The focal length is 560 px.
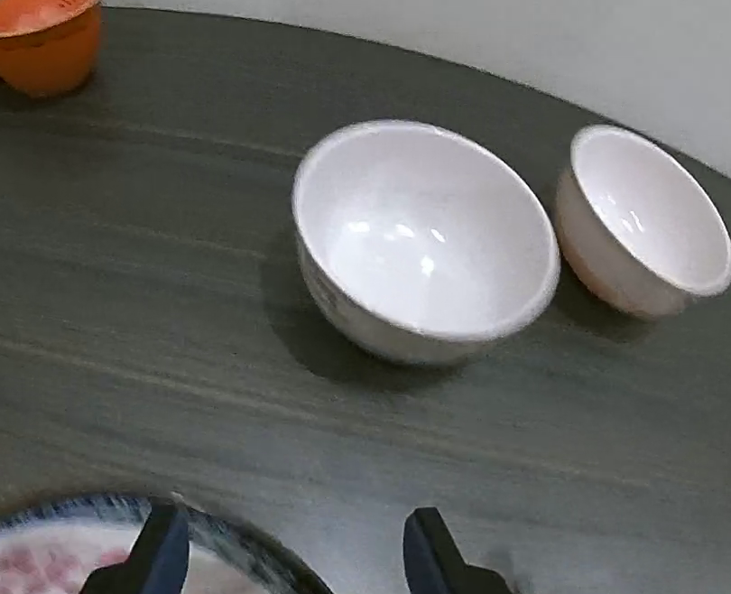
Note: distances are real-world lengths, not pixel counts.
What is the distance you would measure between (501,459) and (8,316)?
0.241 meters

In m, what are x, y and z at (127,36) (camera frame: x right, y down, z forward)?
(-0.169, -0.201, 0.357)

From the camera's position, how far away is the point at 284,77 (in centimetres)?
35.4

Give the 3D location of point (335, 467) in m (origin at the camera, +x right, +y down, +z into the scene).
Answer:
(-0.012, 0.070, 0.222)

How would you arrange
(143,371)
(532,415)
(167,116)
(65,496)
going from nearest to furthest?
1. (65,496)
2. (143,371)
3. (532,415)
4. (167,116)

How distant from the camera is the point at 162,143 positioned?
0.987 feet

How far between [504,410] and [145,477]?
0.536 feet

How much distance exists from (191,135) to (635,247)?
27.9 centimetres

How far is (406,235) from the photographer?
0.906 feet

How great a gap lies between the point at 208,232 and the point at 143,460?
4.72 inches

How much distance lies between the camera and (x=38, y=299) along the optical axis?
0.766 feet

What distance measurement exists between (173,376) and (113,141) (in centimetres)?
15.9

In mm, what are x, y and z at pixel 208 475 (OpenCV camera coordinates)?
(-62, 71, 209)

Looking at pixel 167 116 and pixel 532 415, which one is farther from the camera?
pixel 167 116

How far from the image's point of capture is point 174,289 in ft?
0.824

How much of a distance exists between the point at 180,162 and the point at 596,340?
0.821 feet

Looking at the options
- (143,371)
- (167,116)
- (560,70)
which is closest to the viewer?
(143,371)

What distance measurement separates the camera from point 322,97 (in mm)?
348

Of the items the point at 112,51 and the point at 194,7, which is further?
the point at 194,7

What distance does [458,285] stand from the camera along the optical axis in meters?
0.272

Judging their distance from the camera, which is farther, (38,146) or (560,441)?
(38,146)

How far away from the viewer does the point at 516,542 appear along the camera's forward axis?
0.723 feet

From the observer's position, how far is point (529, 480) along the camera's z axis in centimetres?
23.7
